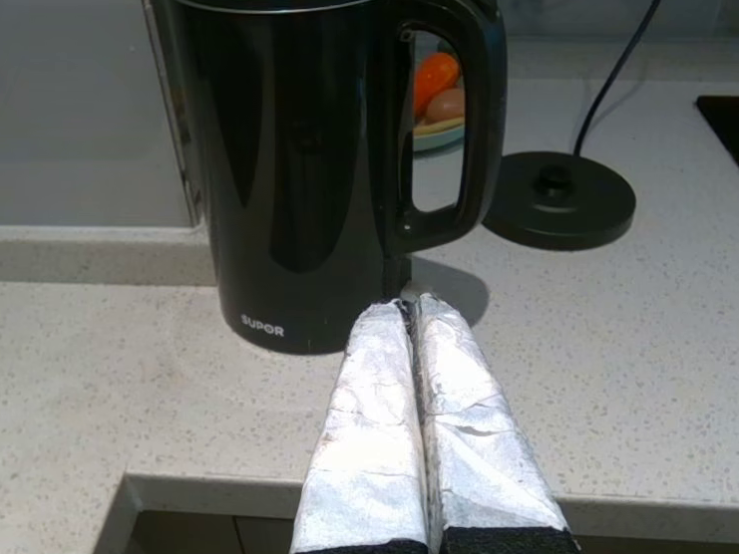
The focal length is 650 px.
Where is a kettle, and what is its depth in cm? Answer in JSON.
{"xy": [296, 55], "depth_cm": 30.8}
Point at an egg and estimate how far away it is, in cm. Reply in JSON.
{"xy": [448, 102], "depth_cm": 64.4}
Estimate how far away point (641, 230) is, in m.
0.54
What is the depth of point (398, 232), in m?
0.40
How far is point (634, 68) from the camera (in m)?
0.75
